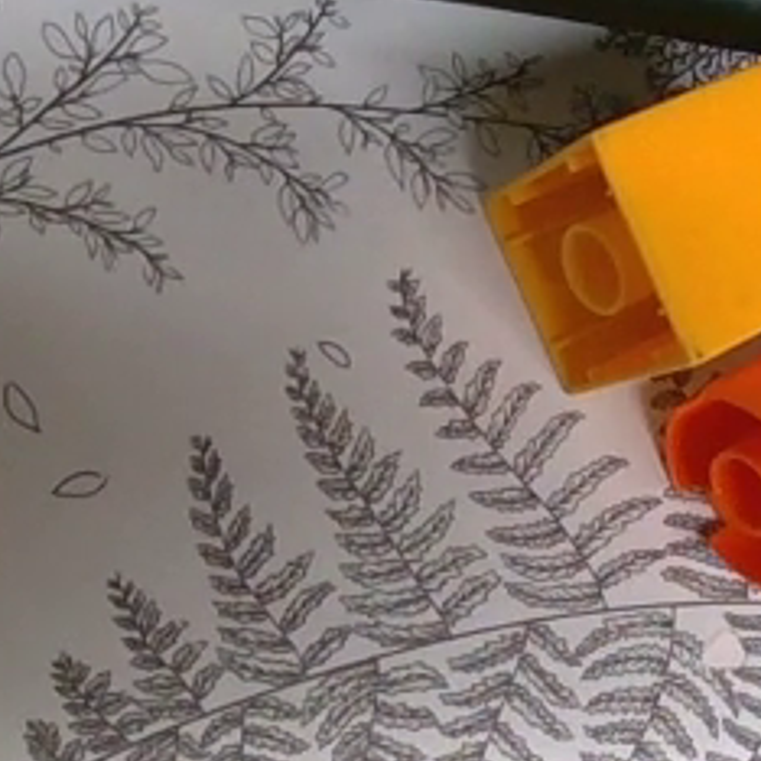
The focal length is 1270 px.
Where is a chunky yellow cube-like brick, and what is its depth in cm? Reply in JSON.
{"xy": [717, 213], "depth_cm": 16.0}
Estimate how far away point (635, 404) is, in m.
0.19
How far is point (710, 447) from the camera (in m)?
0.18
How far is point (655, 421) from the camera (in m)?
0.19
